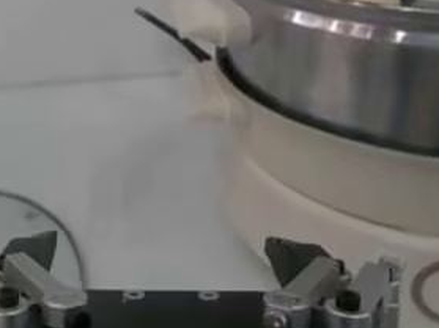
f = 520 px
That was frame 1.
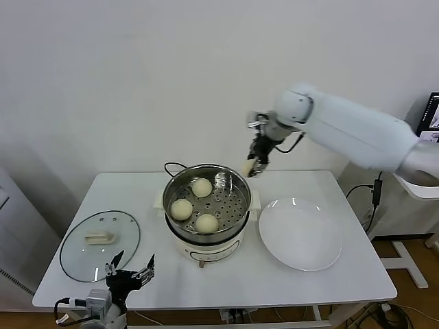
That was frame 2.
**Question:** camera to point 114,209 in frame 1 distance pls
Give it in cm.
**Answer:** 44.7 cm, roughly.

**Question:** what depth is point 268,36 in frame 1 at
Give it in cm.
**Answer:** 28.3 cm.

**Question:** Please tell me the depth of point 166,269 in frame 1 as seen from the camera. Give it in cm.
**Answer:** Its depth is about 39.3 cm.

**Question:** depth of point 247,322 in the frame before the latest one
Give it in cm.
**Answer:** 15.9 cm from the camera.

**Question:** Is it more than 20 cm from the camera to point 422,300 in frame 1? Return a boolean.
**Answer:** True

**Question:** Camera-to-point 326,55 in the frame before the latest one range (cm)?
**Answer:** I'd say 26.0 cm.

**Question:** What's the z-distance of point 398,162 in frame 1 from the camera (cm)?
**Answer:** About 27.2 cm.

